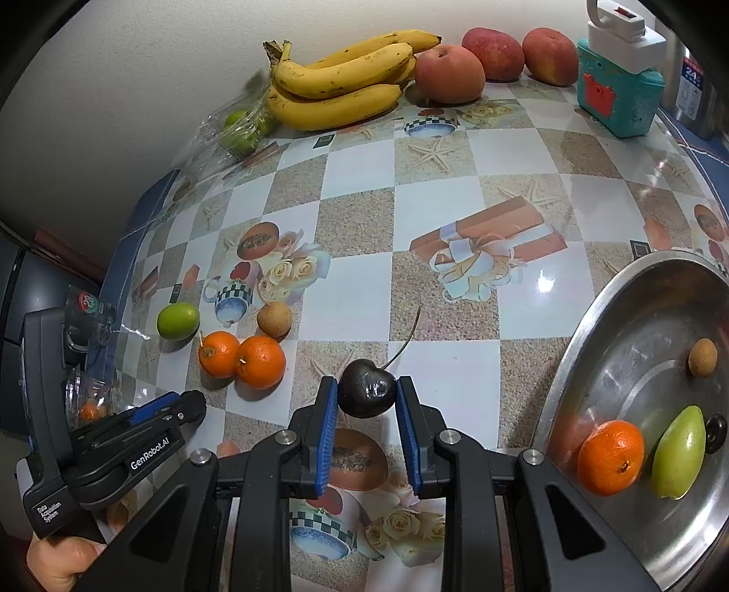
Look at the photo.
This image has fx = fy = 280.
With the gripper opened to 4 centimetres, will the small brown fruit @ (274, 317) fit between the fingers?
Answer: yes
Depth to the green fruit @ (178, 319), please. A rough figure will do.
Answer: 22 centimetres
